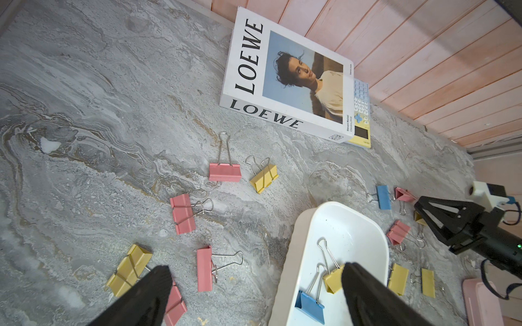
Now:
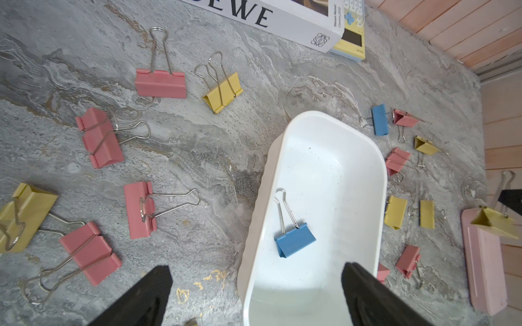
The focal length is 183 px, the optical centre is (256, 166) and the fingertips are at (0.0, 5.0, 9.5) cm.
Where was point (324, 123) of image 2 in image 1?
[339, 209]
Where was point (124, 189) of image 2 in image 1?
[196, 252]
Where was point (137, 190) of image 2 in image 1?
[207, 254]
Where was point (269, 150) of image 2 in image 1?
[296, 222]
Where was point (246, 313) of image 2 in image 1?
out of view
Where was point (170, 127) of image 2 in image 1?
[226, 203]
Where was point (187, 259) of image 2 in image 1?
[231, 309]
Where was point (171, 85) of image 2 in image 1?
[232, 176]
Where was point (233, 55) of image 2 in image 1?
[272, 148]
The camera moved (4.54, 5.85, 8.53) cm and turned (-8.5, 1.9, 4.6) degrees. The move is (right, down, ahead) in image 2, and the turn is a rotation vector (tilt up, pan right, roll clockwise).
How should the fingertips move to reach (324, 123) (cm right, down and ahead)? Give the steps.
Same point in image 1: (339, 209)
Lens distortion: small, but non-square pixels can throw off triangulation
Depth ≈ 22.1 cm
Right of the camera ≈ 8.2 cm
Down from the camera ≈ -4.9 cm
Offset = (right, down, depth) - fingertips = (8.2, -4.9, 22.1) - (0.0, 5.0, 9.5) = (8.2, -9.9, 12.6) cm
Is that point where the fingertips would close? no
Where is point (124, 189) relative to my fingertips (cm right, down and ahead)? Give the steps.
Same point in image 1: (196, 252)
Lens distortion: small
Corrected for the turn = (196, 252) rotated by (8.5, -1.9, -4.6) degrees = (199, 226)
Shift in x = 199 - 124 = 75 px
Pixels from centre = 199 - 256 = -57 px
Depth = (focal length × move right - pixels from centre × move ahead) / shift = (183 × 4.54 - (-57) × 8.53) / 75 = (830.82 - (-486.21)) / 75 = 1317.03 / 75 = 17.6 cm
Right of the camera = (x - centre x) × depth / focal length = (124 - 256) × 17.6 / 183 = -12.7 cm
Down from the camera = (y - centre y) × depth / focal length = (189 - 166) × 17.6 / 183 = 2.2 cm
Offset = (right, down, depth) - fingertips = (-12.7, 2.2, 17.6) - (0.0, 5.0, 9.5) = (-12.7, -2.8, 8.1) cm
Is that point where the fingertips would close? no
